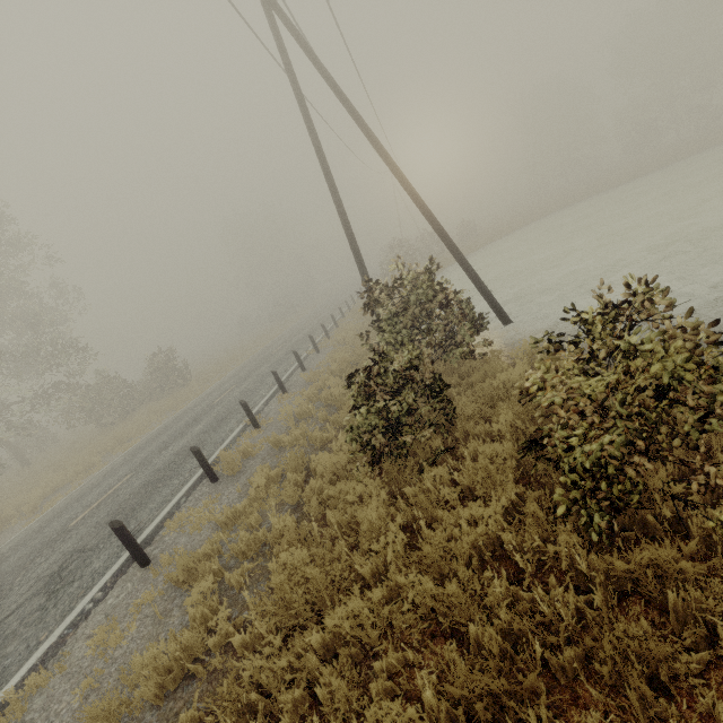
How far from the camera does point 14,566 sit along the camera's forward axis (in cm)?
871

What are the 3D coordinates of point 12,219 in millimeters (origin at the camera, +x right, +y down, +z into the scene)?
(-20471, -8328, 21234)

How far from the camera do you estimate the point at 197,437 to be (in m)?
12.5

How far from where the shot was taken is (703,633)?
2672 millimetres

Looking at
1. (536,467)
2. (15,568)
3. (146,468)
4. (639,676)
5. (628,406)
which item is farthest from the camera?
(146,468)

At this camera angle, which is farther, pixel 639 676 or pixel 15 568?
pixel 15 568

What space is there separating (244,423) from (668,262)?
14.1 meters

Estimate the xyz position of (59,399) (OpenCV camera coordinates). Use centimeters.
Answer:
(-1821, 228, 2178)

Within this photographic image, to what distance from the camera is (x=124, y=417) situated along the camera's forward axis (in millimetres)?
24578

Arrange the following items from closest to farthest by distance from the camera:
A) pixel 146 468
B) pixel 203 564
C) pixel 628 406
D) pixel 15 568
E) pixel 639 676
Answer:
pixel 639 676 → pixel 628 406 → pixel 203 564 → pixel 15 568 → pixel 146 468

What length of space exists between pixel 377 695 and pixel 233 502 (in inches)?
205

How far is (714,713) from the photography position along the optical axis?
2.42 m

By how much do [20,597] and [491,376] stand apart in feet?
33.9

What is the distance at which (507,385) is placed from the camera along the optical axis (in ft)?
22.5

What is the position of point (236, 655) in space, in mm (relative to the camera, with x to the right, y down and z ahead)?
(-1472, 3469, 4262)

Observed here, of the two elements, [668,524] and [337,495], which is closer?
[668,524]

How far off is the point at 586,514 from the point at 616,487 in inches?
14.1

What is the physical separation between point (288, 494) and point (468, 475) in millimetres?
3409

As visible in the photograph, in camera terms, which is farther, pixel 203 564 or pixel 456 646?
pixel 203 564
